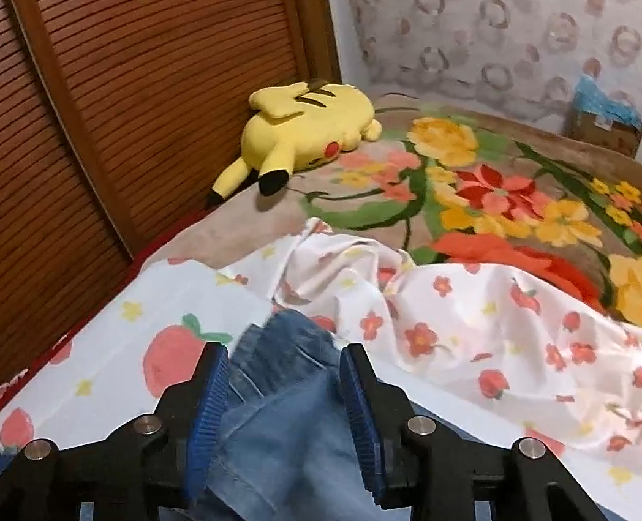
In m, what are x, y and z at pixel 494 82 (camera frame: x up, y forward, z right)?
(0.758, 1.403, 0.764)

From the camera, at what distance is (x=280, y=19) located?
0.811 metres

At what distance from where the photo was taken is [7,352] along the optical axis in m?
0.526

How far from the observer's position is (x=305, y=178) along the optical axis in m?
0.853

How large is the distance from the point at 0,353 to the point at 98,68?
1.836ft

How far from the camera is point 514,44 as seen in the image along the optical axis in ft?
4.055

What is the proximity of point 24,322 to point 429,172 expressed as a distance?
910mm

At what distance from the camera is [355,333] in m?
0.471

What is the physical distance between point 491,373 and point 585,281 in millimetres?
312

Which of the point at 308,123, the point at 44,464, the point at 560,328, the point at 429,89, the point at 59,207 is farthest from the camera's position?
the point at 429,89

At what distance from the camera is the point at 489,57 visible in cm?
134.3

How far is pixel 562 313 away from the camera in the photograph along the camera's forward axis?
45.3cm

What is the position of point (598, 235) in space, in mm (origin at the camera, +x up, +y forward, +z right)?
(49, 643, 582)

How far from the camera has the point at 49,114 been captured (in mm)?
486

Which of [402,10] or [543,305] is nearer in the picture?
[543,305]

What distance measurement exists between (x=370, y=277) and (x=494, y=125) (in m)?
0.731

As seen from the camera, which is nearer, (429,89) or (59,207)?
(59,207)

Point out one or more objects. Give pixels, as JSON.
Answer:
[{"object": "pants", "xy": [304, 452]}]
